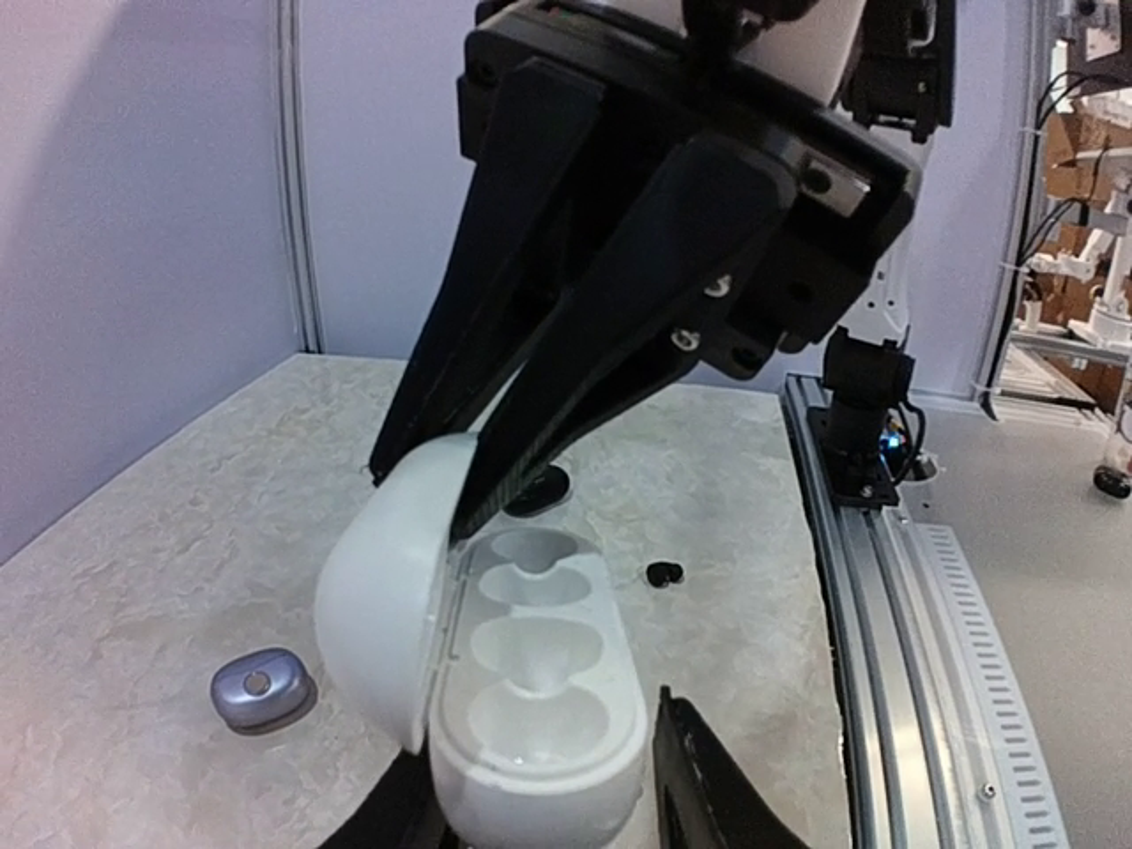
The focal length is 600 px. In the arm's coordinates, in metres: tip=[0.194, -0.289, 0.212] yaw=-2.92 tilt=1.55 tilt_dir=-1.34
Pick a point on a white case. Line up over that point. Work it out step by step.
White case: at (492, 646)
Where the gripper would land: (563, 727)
Error right in the image ≈ -0.010 m
Error up in the image ≈ -0.005 m (measured in the arm's xy plane; from this camera angle, the point appears above the landing spot)
Image right, in the arm's axes = (cos(yaw), sin(yaw)) = (cos(-2.92), sin(-2.92)) = (-0.976, -0.220)
Image up, in the arm's axes = (-sin(yaw), cos(yaw)) = (0.220, -0.976)
Move = error right × image right + error up × image up = -0.010 × (-0.976, -0.220) + (-0.005) × (0.220, -0.976) = (0.009, 0.007) m
New position = tip + move = (0.194, -0.289) + (0.009, 0.007) = (0.203, -0.282) m
Length of the move = √(0.009² + 0.007²) = 0.011 m
Lined up before moving (within 0.02 m)? 0.011 < 0.02, so yes
